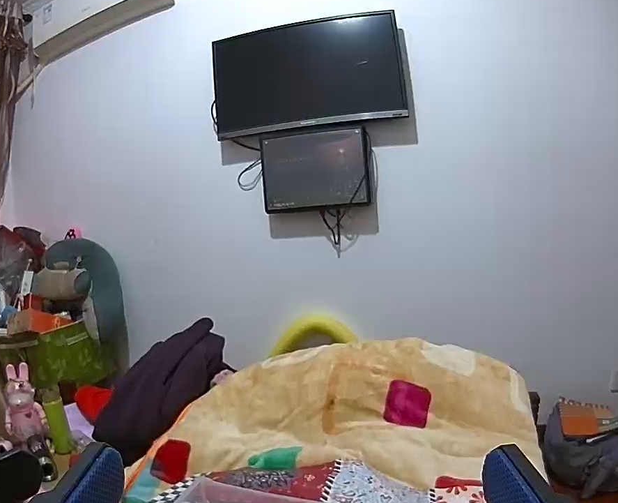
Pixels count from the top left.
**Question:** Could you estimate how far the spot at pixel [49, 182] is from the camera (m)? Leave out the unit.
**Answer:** 1.92

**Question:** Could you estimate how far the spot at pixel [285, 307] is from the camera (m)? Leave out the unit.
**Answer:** 1.69

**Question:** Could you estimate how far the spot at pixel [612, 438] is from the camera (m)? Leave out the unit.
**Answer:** 1.04

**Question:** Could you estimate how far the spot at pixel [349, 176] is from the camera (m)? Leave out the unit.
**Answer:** 1.51

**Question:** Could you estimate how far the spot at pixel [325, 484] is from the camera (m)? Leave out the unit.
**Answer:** 0.52

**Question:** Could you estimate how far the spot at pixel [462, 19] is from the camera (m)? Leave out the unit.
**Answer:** 1.43

